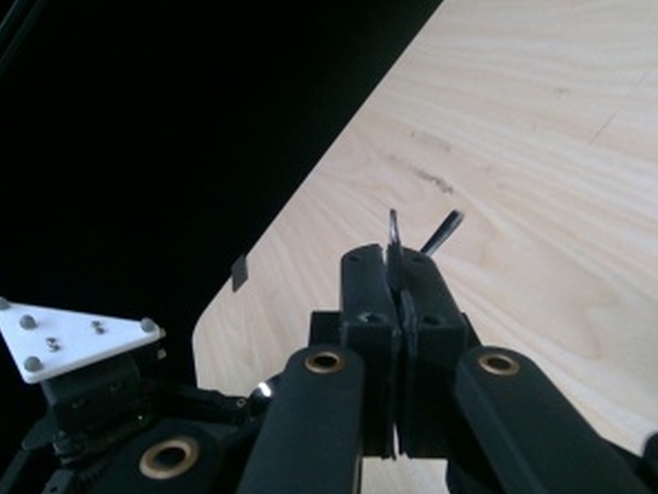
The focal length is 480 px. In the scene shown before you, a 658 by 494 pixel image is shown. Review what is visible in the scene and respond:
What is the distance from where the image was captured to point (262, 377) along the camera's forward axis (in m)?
0.357

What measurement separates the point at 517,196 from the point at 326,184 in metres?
0.215

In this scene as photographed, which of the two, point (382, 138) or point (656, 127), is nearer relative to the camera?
point (656, 127)

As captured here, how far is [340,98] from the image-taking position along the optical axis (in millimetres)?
1059

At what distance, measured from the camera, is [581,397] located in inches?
7.12

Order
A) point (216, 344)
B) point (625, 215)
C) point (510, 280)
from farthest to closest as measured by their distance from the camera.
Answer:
point (216, 344) → point (510, 280) → point (625, 215)

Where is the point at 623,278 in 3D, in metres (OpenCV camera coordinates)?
(0.119, 0.012, 0.192)

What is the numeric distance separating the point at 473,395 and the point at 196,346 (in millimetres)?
446

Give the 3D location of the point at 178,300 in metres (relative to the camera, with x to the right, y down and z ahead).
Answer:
(-0.351, 0.124, 1.125)

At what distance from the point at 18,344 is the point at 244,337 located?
191 mm

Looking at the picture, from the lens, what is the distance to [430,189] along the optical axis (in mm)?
319

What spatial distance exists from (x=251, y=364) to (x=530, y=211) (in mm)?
238

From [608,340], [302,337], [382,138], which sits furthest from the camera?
[382,138]

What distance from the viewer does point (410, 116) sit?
39.1 cm

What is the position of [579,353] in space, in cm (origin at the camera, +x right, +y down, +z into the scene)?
(10.0, 4.2, 19.0)

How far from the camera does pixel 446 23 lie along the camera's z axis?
426 mm

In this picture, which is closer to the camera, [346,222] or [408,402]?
[408,402]

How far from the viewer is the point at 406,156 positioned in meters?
0.363

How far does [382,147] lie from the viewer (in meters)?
0.399

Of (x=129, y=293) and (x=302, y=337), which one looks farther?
(x=129, y=293)

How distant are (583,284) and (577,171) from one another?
6.4 cm

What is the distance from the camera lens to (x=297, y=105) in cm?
104.4
